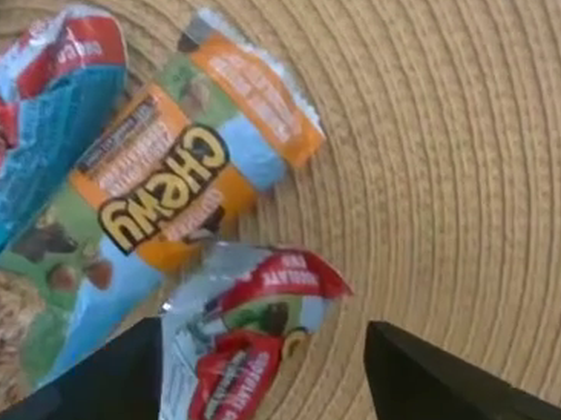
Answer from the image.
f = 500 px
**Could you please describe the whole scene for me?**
Several shiny, colourful snack wrappers lie on a tan surface with curved, ridged lines. They are gathered on the left side, while the right side is mostly bare. Two dark gripper fingers reach in from the bottom edge.

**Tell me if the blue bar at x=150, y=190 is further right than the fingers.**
No.

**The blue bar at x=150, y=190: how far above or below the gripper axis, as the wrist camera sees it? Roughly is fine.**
3 centimetres up.

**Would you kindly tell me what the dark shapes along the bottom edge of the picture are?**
They appear to be the dark fingers of the gripper.

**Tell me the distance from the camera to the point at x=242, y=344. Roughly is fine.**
Approximately 11 centimetres.

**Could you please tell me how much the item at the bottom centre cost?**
Sorry, the photo can't show that.

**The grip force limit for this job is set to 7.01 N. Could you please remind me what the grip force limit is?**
The grip force limit is 7.01 N.

